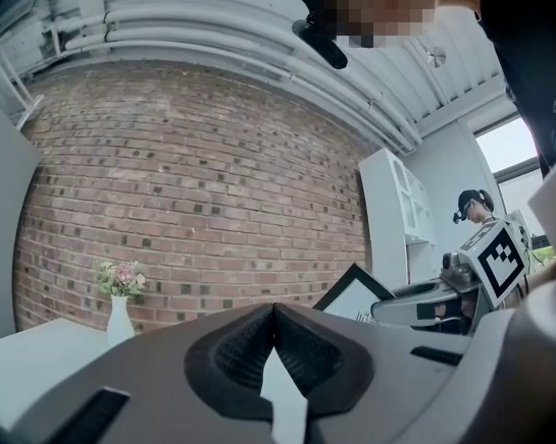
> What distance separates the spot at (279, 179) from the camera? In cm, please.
90.8 cm.
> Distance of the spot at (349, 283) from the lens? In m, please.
0.192 m.
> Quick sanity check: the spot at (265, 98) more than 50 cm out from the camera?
Yes.
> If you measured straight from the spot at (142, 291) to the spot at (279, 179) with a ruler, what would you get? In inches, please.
35.4 in.
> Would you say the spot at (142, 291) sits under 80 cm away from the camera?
Yes.
